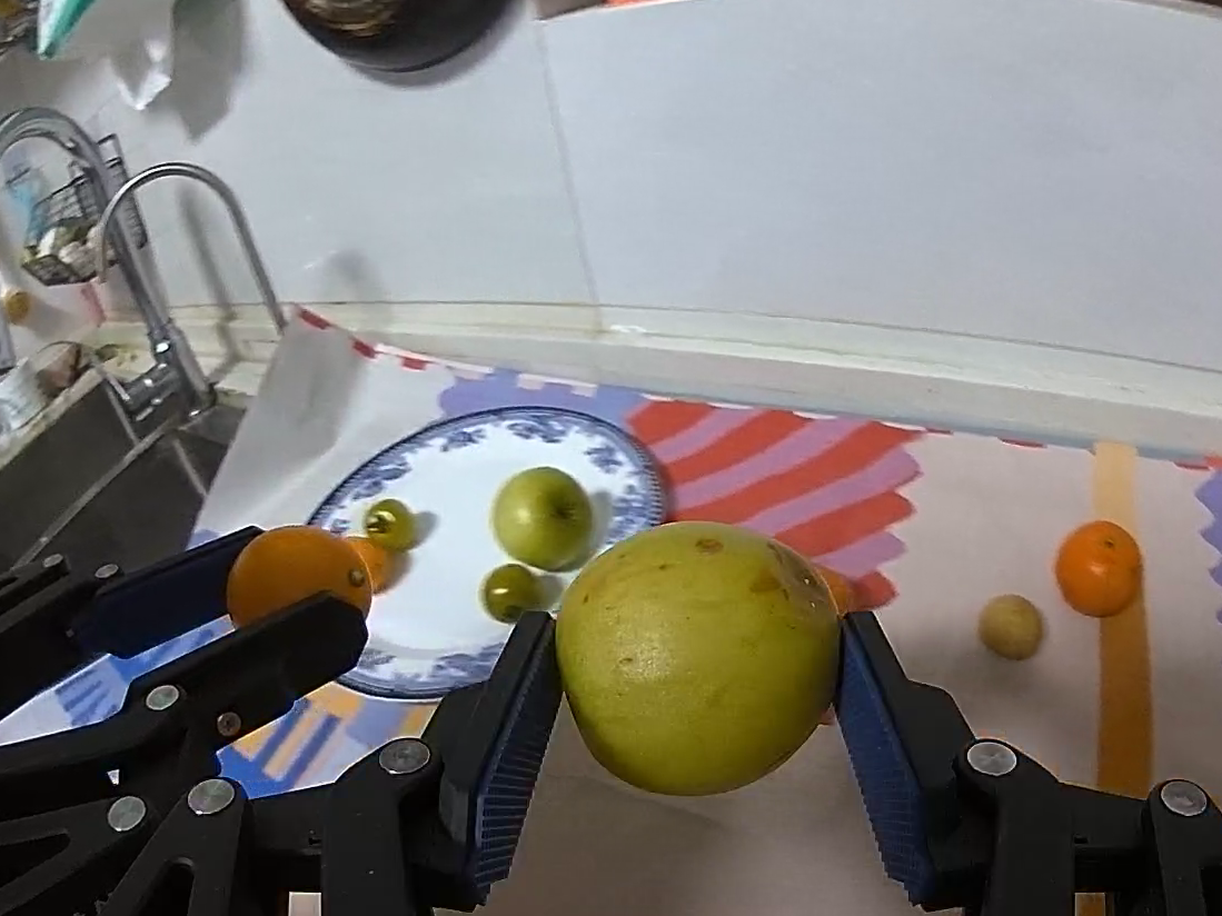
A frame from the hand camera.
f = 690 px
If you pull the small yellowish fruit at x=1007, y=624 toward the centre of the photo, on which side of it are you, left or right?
left
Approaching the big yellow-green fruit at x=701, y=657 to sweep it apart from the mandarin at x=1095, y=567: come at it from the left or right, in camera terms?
right
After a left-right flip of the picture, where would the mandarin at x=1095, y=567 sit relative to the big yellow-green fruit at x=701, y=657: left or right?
left
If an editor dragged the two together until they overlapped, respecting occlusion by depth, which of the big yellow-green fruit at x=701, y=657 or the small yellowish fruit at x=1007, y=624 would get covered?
the small yellowish fruit
